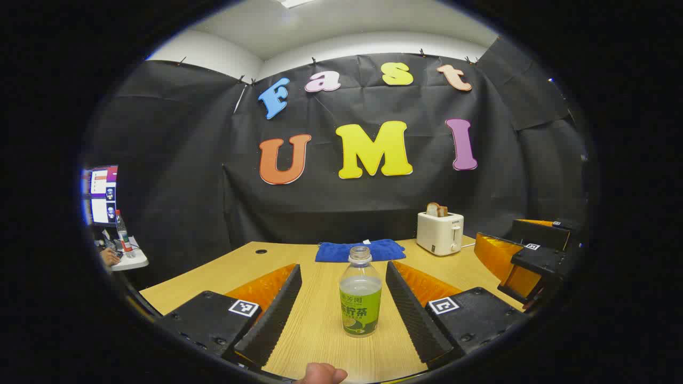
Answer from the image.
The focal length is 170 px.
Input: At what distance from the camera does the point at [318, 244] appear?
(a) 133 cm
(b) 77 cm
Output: (b) 77 cm
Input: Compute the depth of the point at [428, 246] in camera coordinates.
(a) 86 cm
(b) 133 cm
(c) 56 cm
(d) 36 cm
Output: (c) 56 cm
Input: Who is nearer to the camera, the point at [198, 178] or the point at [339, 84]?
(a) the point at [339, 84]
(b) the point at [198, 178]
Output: (b) the point at [198, 178]
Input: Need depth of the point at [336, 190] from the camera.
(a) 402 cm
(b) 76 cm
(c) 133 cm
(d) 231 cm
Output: (b) 76 cm
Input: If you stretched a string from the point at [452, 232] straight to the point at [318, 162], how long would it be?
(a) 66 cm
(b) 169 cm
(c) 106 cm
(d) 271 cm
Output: (a) 66 cm
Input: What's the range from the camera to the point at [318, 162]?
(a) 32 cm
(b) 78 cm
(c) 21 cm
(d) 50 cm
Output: (b) 78 cm
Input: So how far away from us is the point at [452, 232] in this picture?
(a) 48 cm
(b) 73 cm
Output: (a) 48 cm
